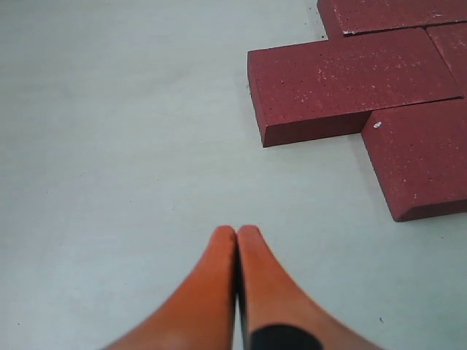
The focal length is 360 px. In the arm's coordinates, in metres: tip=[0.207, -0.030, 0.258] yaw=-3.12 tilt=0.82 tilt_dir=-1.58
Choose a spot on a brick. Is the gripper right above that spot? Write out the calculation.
Brick: pixel (317, 90)
Going straight down, the gripper lands at: (225, 309)
Offset right in the image ~ 0.106 m
Offset up in the image ~ 0.238 m
Image right, in the arm's axes = (cos(yaw), sin(yaw)) = (cos(-3.12), sin(-3.12)) = (-1.000, -0.022)
Image up, in the arm's axes = (-sin(yaw), cos(yaw)) = (0.022, -1.000)
Move = offset right * image right + offset up * image up = 0.106 * (-1.000, -0.022) + 0.238 * (0.022, -1.000) = (-0.101, -0.240) m
New position = tip + move = (0.207, -0.030) + (-0.101, -0.240) = (0.106, -0.270) m
Distance to move = sqrt((-0.101)**2 + (-0.240)**2) = 0.260 m
Lined up (within 0.02 m)? 0.260 >= 0.02, so no
